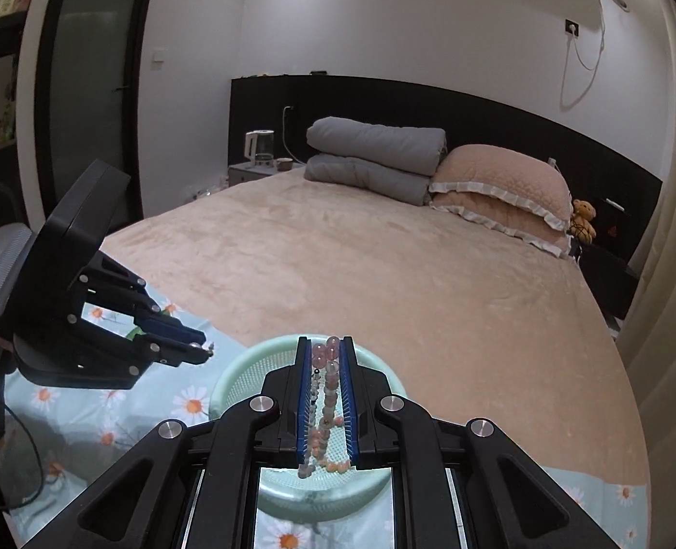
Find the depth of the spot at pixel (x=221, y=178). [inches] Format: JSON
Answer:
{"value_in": 87.0}
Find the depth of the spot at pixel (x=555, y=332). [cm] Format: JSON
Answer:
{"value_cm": 55.6}
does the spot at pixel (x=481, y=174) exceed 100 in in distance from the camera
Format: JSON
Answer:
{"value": false}
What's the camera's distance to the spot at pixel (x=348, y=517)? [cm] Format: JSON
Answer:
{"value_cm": 23.6}
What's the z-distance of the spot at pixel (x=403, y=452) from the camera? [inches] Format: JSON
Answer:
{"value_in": 2.4}
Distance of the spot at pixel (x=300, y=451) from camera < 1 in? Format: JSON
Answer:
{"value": false}
